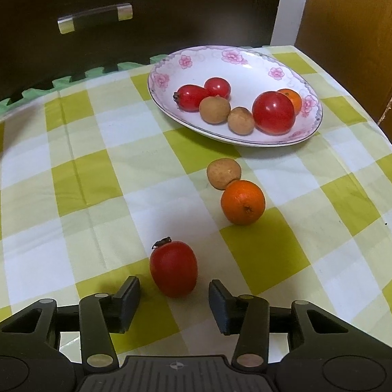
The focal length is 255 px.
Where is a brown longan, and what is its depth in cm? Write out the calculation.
Location: (224, 173)
Opposite edges: (209, 182), (237, 162)
Apparent size = √((237 - 209)² + (182 - 162)²) = 34 px
Physical size ≈ 2.8 cm
Depth = focal length · physical size / apparent size = 255 · 2.8 / 34 = 21.0 cm
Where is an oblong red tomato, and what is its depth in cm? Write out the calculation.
Location: (173, 268)
Opposite edges: (150, 273), (197, 261)
Apparent size = √((197 - 150)² + (273 - 261)²) = 49 px
Physical size ≈ 2.8 cm
Depth = focal length · physical size / apparent size = 255 · 2.8 / 49 = 14.6 cm
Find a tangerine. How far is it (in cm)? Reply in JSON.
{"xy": [242, 202], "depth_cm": 17.4}
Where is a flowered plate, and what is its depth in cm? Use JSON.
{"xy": [249, 62], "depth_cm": 26.7}
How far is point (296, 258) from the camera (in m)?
0.182
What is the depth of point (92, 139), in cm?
23.0
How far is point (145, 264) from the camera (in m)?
0.177
